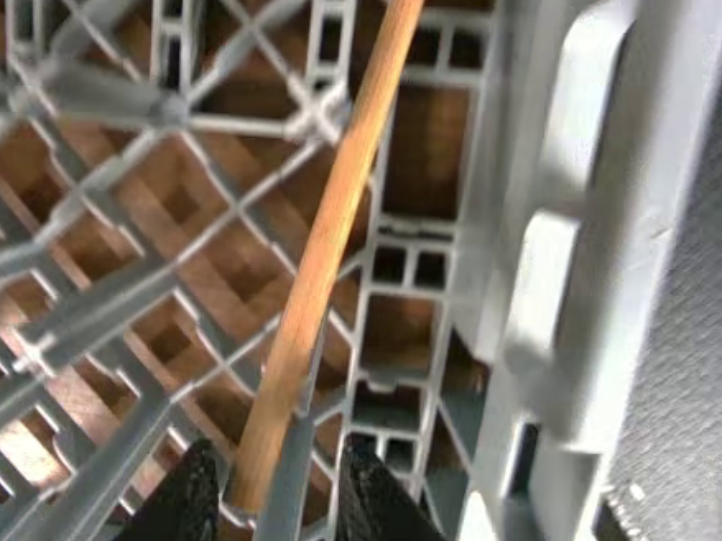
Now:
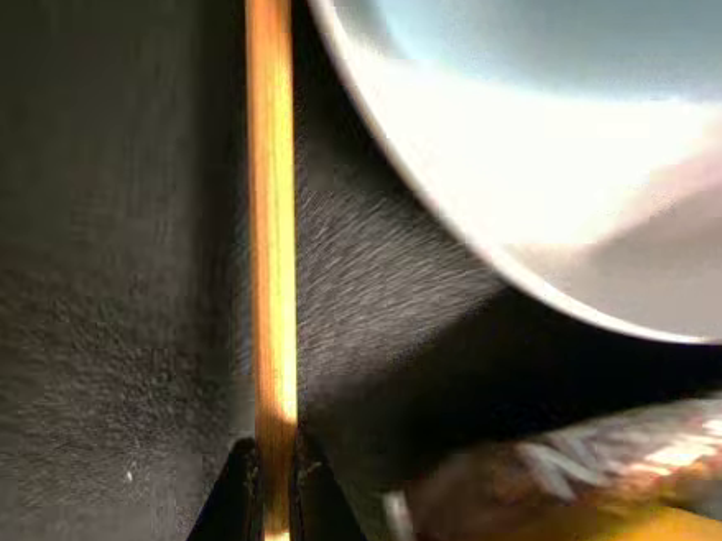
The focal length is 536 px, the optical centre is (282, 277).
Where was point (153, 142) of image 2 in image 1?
out of view
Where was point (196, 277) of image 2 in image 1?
out of view
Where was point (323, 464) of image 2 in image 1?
on the gripper
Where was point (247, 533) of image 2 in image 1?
on the gripper
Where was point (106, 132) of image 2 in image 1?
out of view
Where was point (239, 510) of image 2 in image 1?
on the gripper
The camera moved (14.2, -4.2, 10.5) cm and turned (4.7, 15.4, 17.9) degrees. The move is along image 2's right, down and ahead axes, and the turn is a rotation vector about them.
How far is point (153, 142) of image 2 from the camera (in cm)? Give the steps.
Same point in image 1: out of view, so can't triangulate
Estimated depth ≈ 9.9 cm
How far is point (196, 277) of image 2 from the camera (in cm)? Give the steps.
Same point in image 1: out of view, so can't triangulate
Estimated depth ≈ 10.4 cm
